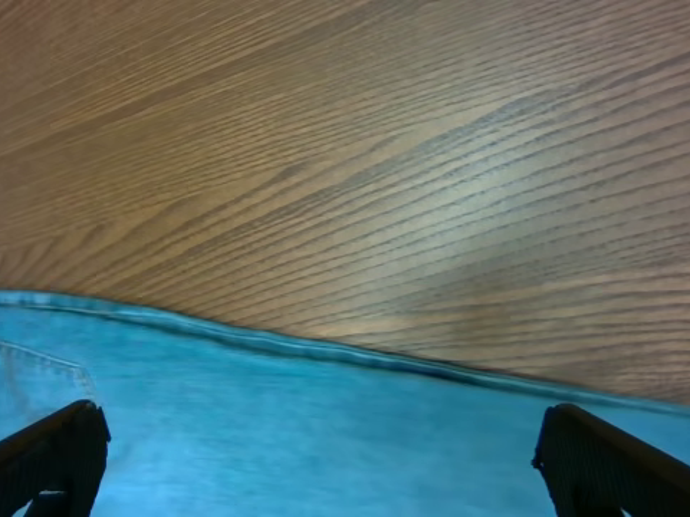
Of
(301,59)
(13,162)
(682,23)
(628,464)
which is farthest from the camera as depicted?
(13,162)

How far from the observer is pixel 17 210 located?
0.41m

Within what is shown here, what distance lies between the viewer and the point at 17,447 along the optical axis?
0.07 m

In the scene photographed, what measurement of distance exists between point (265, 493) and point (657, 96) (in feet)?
1.23

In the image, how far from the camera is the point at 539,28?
0.30m

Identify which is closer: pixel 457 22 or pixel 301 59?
pixel 457 22

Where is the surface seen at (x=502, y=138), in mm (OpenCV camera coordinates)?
(102, -78, 309)

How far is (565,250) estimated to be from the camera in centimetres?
30.0

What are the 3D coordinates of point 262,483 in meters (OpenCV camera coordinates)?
(-0.063, 0.170, 0.349)

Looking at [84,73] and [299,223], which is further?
[84,73]

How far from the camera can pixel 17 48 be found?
16.28 inches

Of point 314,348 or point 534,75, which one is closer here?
point 534,75

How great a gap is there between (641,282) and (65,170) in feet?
1.48

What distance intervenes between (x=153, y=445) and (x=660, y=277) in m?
0.38

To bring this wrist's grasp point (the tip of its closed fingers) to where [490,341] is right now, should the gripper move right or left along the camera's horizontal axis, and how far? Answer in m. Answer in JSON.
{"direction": "right", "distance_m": 0.100}

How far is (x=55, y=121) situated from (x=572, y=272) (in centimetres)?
43.7

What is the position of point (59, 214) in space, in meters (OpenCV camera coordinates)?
(-0.255, -0.039, 0.402)

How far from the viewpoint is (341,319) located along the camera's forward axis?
337 mm

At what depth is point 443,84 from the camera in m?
0.32

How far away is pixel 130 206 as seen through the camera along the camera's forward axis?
383 millimetres

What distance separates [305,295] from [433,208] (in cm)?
11.0

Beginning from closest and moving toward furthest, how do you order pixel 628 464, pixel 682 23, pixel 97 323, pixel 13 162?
1. pixel 628 464
2. pixel 682 23
3. pixel 97 323
4. pixel 13 162

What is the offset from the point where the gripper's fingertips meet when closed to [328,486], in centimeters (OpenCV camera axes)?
(-0.7, 13.1, 24.4)

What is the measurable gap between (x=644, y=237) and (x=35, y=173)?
484 millimetres

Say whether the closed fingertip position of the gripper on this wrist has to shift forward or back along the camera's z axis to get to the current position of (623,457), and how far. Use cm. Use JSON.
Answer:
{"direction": "back", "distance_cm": 2.3}

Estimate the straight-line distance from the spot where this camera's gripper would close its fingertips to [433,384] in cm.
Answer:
24.0

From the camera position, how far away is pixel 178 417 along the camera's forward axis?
361mm
